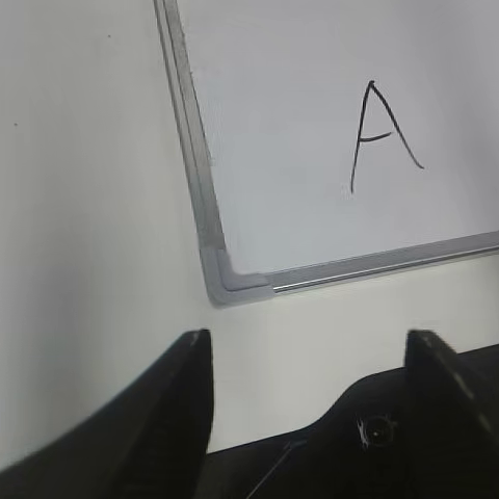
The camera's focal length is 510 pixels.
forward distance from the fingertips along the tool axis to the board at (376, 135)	34.6 cm.
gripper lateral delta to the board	7.0 cm to the right.
